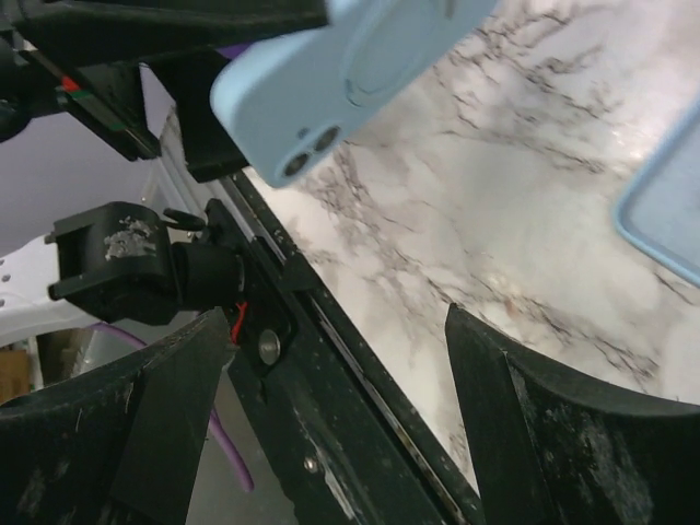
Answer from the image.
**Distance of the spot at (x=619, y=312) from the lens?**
I'd estimate 7.7 inches.

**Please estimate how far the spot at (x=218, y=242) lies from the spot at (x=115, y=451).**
Roughly 14.7 inches.

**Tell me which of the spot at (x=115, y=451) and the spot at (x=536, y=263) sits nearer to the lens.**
The spot at (x=115, y=451) is in front.

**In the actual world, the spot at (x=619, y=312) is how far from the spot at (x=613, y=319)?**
Looks like 0.2 inches.

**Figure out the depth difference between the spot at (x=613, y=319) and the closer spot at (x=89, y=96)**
The gap is 2.1 inches.

